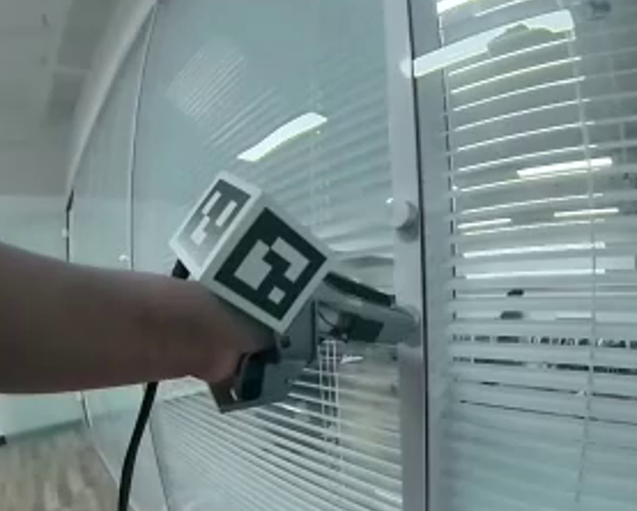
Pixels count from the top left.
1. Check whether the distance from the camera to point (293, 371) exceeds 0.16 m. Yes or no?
yes
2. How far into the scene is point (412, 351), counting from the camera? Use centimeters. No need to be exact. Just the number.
33
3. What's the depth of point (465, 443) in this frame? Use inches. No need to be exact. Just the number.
11
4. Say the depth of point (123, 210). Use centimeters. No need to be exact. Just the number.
111
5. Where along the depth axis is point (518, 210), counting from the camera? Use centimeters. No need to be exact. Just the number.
29
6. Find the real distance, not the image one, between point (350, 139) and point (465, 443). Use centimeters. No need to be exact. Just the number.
37
